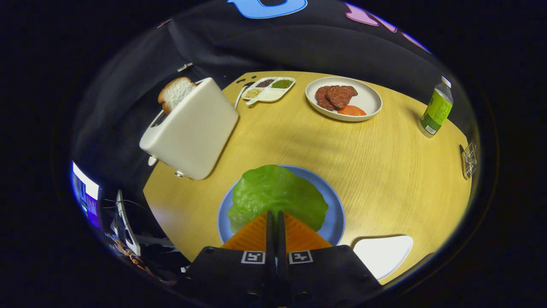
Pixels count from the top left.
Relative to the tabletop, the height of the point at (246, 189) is 8.4 centimeters.
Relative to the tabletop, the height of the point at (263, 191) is 8.4 centimeters.
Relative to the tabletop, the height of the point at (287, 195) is 8.1 centimeters.
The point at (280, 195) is 8.2 centimeters above the tabletop.
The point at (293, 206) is 7.9 centimeters above the tabletop.
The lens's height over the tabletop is 23.1 centimeters.
